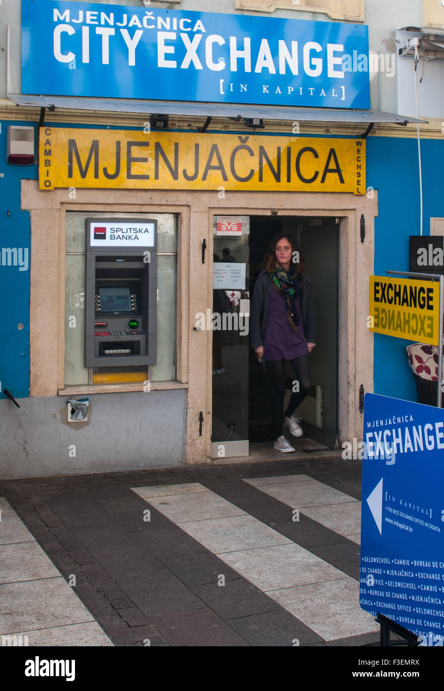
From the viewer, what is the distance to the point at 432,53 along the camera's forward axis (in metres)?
8.57

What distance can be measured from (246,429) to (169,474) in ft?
3.56

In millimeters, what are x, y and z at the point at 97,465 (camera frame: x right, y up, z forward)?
(-1195, -1152, 7609)

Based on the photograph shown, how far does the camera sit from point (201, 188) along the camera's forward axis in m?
7.78

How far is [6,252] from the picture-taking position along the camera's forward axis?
7.23 meters

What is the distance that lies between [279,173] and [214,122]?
837 mm

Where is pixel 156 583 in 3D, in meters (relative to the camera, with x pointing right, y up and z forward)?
(-0.42, -1.51, 5.04)

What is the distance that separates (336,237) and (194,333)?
2013 mm

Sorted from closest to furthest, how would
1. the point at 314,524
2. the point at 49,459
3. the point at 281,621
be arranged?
the point at 281,621, the point at 314,524, the point at 49,459

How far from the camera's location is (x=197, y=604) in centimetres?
474

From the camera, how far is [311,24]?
8.06m

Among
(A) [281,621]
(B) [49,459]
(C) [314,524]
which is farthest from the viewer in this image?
(B) [49,459]

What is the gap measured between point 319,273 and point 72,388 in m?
3.27

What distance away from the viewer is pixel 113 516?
639 centimetres

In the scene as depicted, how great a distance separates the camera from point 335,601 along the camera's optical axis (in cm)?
479

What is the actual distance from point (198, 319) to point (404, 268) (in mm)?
2429

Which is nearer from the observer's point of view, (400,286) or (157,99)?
(400,286)

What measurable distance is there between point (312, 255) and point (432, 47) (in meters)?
2.57

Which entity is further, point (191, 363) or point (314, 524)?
point (191, 363)

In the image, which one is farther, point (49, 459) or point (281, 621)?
point (49, 459)

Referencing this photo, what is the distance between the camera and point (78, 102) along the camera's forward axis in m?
7.07

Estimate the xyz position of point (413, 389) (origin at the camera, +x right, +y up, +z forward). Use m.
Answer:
(2.13, -0.49, 8.80)

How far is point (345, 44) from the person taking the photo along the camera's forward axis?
821 cm
